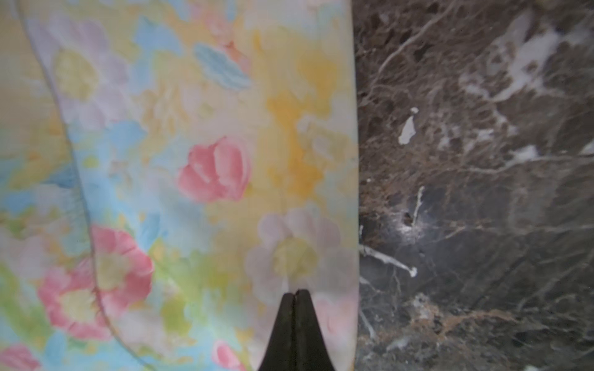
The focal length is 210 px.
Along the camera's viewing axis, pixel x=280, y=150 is 96 millimeters out.
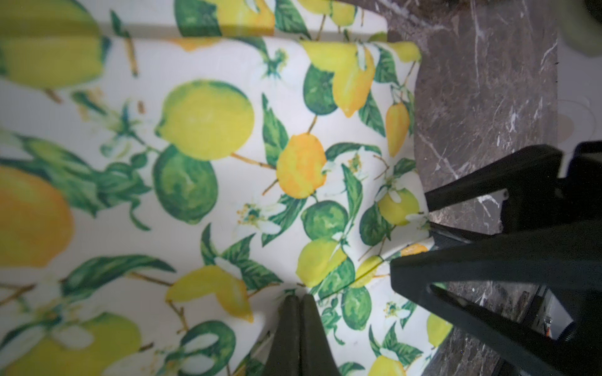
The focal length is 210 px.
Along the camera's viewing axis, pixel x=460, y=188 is 115 millimeters out.
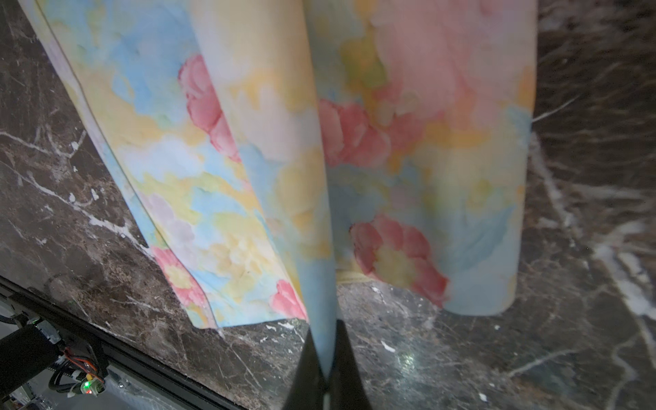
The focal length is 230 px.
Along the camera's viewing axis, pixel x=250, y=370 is 207 millimeters out.
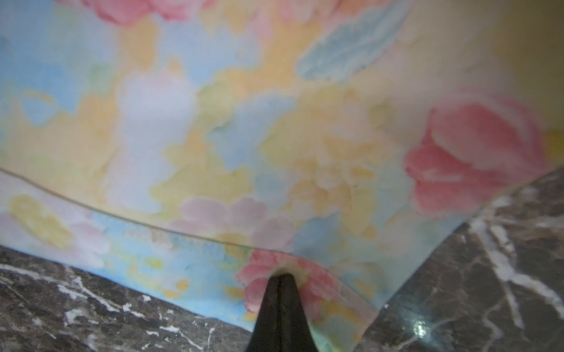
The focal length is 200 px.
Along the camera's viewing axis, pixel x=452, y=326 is 98 millimeters out.
